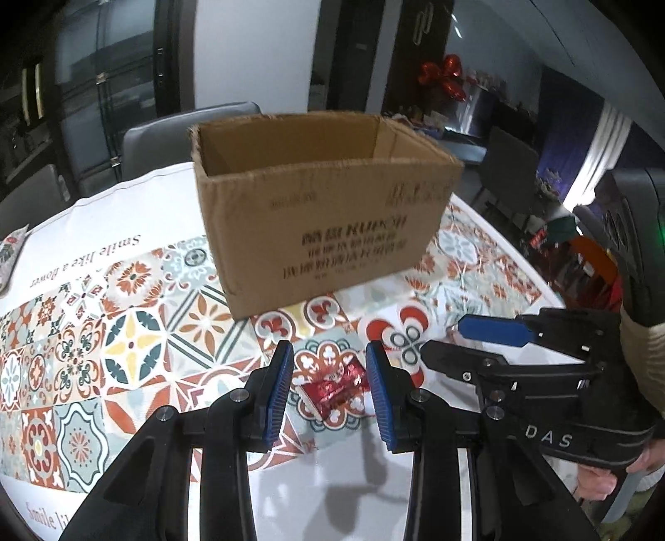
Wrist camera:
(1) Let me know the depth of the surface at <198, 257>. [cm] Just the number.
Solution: 28.7
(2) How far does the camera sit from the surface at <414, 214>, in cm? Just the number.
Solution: 22.6
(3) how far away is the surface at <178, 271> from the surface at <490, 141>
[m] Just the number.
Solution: 1.643
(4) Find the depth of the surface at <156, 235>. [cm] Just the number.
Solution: 30.6
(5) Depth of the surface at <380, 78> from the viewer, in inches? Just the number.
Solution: 74.1
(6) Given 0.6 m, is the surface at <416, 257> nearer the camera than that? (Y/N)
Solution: Y.
